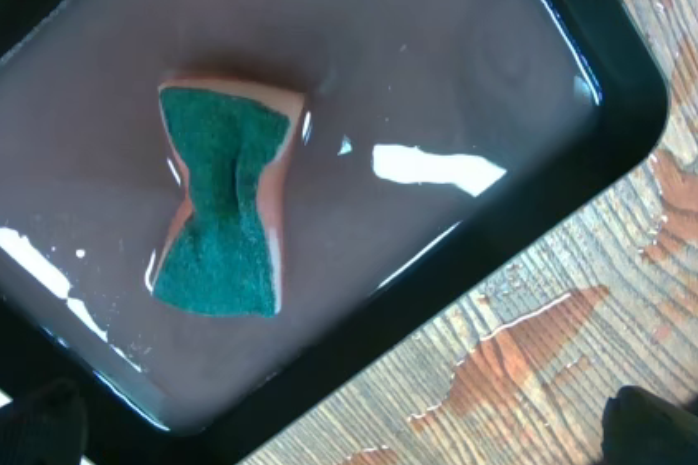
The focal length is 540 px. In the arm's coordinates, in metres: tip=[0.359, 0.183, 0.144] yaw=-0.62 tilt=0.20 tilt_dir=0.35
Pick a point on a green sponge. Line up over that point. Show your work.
Green sponge: pixel (229, 133)
Going straight down, the gripper lands at: (304, 203)
Offset right in the image ≈ -0.029 m
Offset up in the image ≈ 0.032 m
Image right, in the arm's axes = (cos(yaw), sin(yaw)) = (cos(-0.62), sin(-0.62)) = (0.814, -0.581)
Image up, in the arm's axes = (-sin(yaw), cos(yaw)) = (0.581, 0.814)
Move = offset right · image right + offset up · image up = -0.029 · (0.814, -0.581) + 0.032 · (0.581, 0.814) = (-0.005, 0.043) m
New position = tip + move = (0.359, 0.183) + (-0.005, 0.043) = (0.354, 0.226) m
Distance to move = √((-0.005)² + 0.043²) = 0.043 m
Lined up before the move (within 0.02 m)? 0.043 ≥ 0.02, so no
